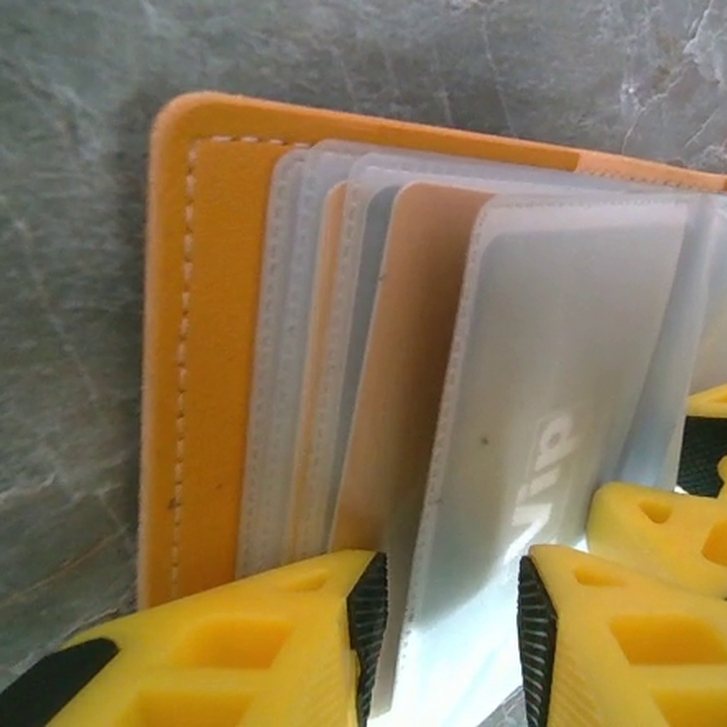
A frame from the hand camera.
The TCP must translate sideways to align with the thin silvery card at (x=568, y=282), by 17 millimetres to the right.
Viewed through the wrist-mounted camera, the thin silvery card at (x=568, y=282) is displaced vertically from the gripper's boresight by 39 millimetres up.
